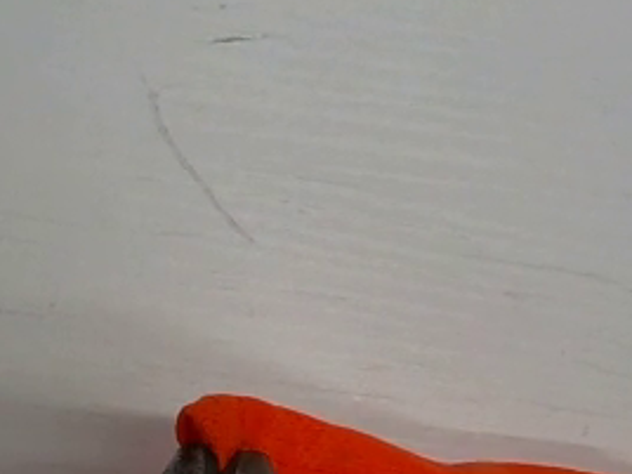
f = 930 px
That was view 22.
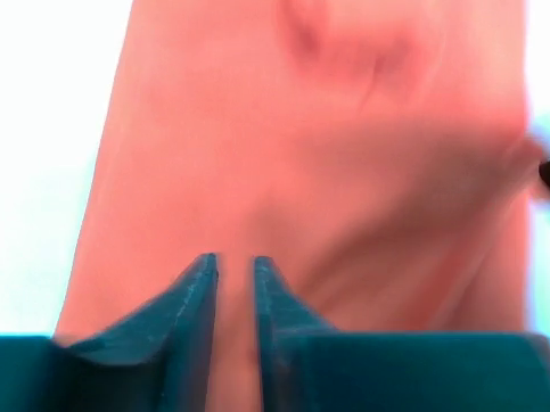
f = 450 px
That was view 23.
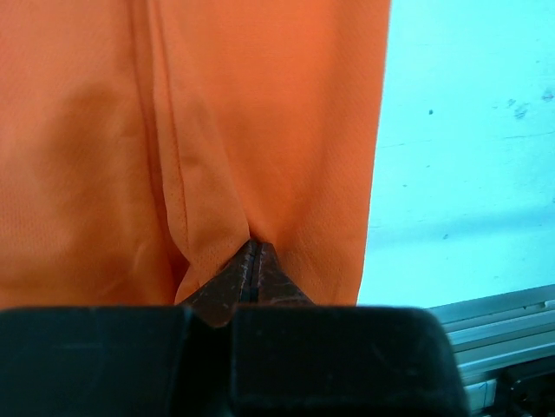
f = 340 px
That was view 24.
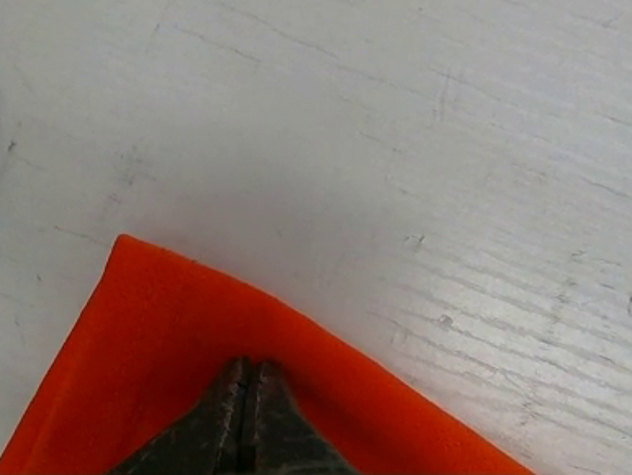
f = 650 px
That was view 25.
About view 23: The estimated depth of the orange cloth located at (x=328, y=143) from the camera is 21.7cm.
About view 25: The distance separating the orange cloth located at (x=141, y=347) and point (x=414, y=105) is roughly 8.7cm.
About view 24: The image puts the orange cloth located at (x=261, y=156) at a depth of 13.7cm.
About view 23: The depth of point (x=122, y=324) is 9.0cm.
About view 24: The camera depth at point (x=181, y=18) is 11.5cm.
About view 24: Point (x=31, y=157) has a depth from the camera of 11.9cm.
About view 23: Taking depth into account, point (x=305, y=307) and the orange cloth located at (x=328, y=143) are 12.6cm apart.
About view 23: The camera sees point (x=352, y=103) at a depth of 22.8cm.
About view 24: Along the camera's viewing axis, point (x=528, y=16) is 14.5cm out.
